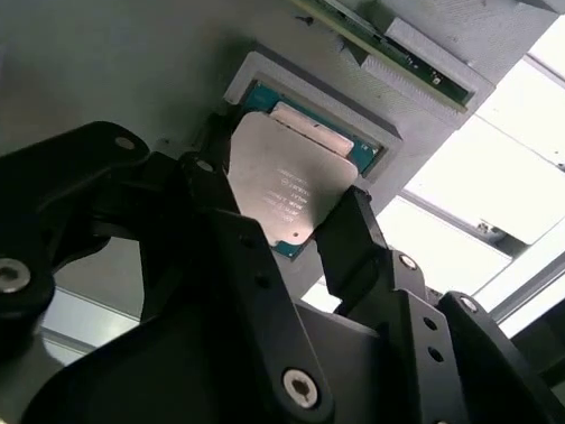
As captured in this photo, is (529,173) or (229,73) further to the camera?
(529,173)

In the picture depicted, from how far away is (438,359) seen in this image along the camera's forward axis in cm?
9.0

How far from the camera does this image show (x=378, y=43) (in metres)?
0.117

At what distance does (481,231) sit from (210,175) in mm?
131

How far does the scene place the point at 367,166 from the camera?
14.8cm

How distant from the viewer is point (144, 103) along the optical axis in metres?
0.146

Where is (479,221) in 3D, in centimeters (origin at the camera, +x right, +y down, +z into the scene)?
(8.1, 0.4, 18.8)

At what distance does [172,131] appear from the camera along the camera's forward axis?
0.498ft

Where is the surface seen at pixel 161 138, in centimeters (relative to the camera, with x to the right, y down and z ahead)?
(-4.2, -2.6, 15.3)

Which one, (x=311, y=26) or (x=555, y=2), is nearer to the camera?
(x=555, y=2)

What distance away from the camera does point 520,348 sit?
58.44 inches

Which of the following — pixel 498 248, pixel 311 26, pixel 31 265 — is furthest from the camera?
pixel 498 248

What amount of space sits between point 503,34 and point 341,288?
0.091 metres

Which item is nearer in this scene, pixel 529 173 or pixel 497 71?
pixel 497 71

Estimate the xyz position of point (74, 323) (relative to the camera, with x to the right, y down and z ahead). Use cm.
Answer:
(-10.3, 5.5, 21.5)

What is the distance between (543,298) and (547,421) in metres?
0.139

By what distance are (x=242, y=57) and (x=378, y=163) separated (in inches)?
2.18

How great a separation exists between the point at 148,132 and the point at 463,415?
4.87 inches

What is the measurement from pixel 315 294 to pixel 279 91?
0.344ft

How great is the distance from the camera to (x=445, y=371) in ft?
0.282

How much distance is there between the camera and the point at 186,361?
69mm

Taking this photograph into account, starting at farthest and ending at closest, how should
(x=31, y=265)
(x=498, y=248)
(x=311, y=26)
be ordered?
(x=498, y=248)
(x=311, y=26)
(x=31, y=265)

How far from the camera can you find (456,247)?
0.193 m
